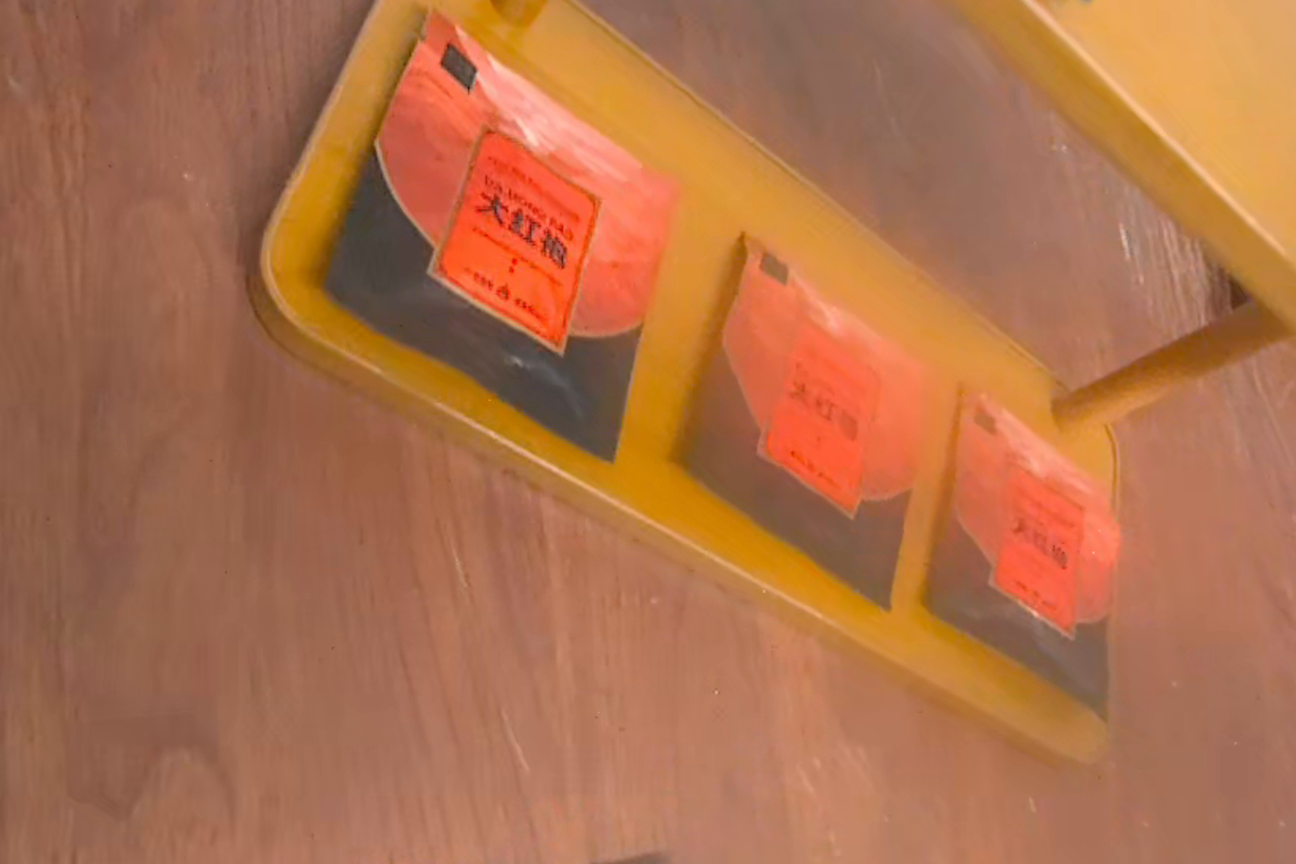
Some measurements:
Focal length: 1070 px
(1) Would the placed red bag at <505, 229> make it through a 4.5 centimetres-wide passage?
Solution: nope
